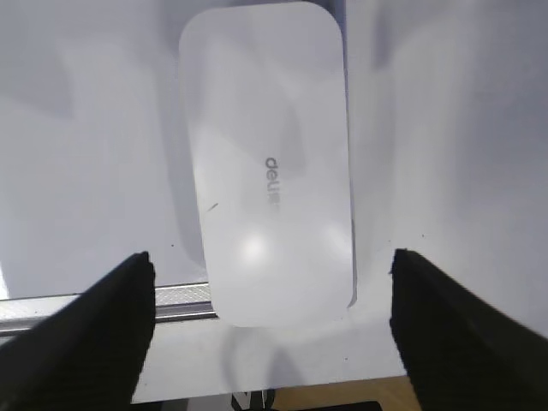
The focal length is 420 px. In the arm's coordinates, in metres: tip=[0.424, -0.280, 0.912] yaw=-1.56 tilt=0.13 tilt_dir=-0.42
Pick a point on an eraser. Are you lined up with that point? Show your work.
Eraser: pixel (267, 163)
Where the gripper would land: (262, 212)
Gap right in the image ≈ 0.002 m
Gap up in the image ≈ 0.020 m
Image right, in the arm's axes = (cos(yaw), sin(yaw)) = (cos(-1.56), sin(-1.56)) = (0.011, -1.000)
Image up, in the arm's axes = (-sin(yaw), cos(yaw)) = (1.000, 0.011)
Move = gap right * image right + gap up * image up = 0.002 * (0.011, -1.000) + 0.020 * (1.000, 0.011) = (0.020, -0.002) m
Goal = tip + move = (0.424, -0.280) + (0.020, -0.002) = (0.444, -0.282) m
Distance to move = sqrt(0.020^2 + (-0.002)^2) = 0.02010 m
Lined up (within 0.02 m)? 0.02010 >= 0.02, so no
